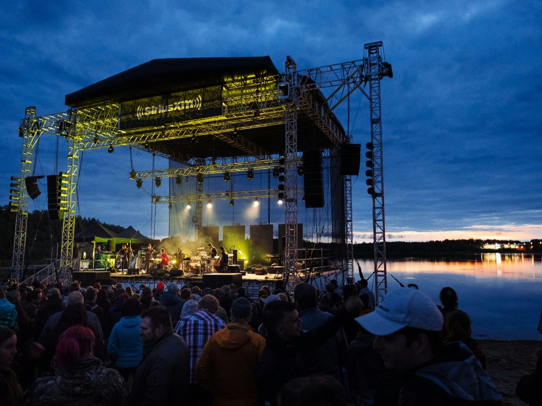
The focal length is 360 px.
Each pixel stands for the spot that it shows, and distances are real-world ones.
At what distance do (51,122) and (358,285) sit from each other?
55.9 ft

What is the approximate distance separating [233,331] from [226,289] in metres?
4.08

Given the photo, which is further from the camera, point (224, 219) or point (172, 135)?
point (224, 219)

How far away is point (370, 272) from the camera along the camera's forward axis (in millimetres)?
40625

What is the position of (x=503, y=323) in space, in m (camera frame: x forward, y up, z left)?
(16.33, -5.47, -10.51)

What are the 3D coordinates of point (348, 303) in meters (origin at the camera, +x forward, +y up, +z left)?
(2.59, -0.72, -0.56)

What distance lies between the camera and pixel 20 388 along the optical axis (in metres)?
2.10

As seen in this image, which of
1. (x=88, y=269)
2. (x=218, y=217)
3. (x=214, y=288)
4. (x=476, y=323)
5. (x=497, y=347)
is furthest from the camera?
(x=218, y=217)

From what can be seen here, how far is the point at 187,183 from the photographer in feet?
81.6

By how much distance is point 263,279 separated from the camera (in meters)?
15.1

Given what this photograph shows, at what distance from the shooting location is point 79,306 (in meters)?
3.06

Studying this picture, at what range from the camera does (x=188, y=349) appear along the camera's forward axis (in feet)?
8.58

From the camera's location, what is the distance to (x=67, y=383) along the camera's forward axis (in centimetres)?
194

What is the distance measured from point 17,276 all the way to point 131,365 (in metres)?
16.6

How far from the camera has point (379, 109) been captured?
11892 millimetres

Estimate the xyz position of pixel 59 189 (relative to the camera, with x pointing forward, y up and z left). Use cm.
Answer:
(1679, 60, 975)

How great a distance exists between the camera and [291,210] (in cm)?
1292

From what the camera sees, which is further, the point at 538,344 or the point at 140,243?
the point at 140,243

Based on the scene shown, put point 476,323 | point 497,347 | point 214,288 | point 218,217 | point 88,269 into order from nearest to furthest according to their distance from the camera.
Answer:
point 497,347 → point 214,288 → point 476,323 → point 88,269 → point 218,217

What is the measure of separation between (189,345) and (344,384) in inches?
65.5

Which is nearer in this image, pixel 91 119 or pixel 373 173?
pixel 373 173

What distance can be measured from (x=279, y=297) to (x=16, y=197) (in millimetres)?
17763

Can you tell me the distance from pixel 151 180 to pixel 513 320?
21734 millimetres
